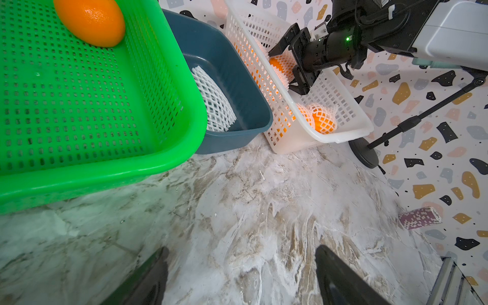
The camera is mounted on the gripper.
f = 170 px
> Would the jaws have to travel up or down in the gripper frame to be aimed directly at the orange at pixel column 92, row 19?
up
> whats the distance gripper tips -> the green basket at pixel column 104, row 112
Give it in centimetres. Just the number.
23.4
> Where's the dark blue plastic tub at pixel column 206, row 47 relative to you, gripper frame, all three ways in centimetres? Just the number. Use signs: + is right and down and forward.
-7.1, -12.0, +33.9
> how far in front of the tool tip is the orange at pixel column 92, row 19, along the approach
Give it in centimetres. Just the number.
21.4
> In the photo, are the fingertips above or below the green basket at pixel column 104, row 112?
below
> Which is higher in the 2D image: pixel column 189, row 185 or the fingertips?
pixel column 189, row 185
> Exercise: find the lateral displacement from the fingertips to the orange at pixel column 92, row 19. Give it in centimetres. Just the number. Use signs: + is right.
-19.4
